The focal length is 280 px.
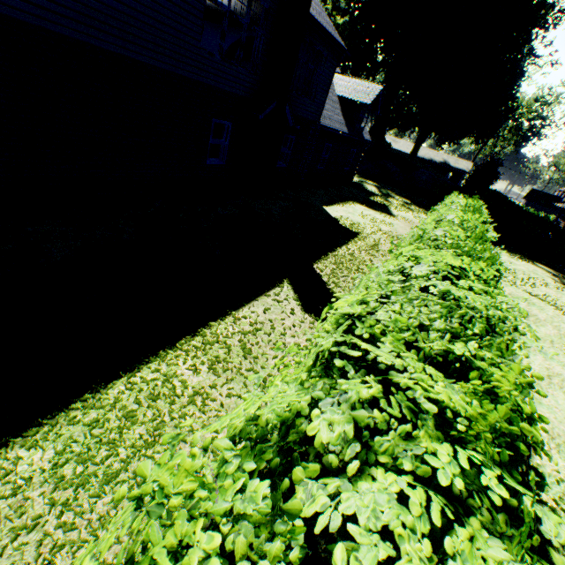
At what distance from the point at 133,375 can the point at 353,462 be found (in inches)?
141

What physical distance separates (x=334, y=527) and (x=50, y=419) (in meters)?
3.63

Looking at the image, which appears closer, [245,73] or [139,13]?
[139,13]

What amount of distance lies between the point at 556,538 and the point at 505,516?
25cm

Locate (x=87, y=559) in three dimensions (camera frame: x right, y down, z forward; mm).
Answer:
(-692, 984, 1004)

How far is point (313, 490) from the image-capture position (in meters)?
1.47

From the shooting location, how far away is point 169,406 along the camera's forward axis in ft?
12.4

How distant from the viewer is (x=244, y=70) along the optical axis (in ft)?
33.8

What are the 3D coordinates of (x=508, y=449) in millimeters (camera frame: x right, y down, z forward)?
(1834, 1360, 2297)

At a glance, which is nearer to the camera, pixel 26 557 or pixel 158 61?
pixel 26 557

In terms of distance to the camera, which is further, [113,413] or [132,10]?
[132,10]

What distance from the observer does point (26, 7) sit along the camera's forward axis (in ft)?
18.0

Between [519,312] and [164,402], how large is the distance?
4.88 meters

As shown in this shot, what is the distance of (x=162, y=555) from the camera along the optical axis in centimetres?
114

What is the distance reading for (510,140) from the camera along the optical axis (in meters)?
65.4

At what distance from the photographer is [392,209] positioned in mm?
20250

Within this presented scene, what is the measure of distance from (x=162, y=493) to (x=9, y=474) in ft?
9.11

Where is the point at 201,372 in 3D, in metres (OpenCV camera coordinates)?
(-1.28, 1.42, 4.47)

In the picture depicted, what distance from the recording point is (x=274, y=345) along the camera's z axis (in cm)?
539

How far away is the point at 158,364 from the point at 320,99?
52.8 ft

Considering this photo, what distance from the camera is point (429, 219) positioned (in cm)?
880

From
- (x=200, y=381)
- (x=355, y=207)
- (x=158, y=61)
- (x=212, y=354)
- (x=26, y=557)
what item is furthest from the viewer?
(x=355, y=207)

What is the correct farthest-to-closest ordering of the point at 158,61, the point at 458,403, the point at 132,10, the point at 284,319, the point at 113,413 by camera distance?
the point at 158,61 → the point at 132,10 → the point at 284,319 → the point at 113,413 → the point at 458,403
